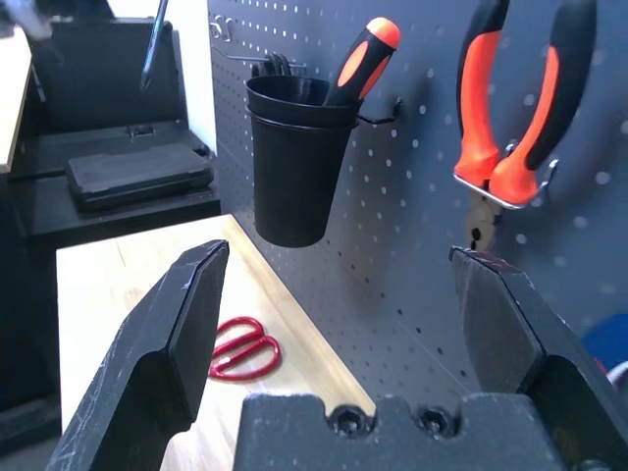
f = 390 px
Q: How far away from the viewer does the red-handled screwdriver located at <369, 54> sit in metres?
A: 0.233 metres or so.
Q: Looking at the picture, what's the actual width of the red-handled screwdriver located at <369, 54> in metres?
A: Best guess: 0.024 metres.
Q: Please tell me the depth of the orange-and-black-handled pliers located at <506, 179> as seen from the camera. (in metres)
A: Its depth is about 0.185 metres.
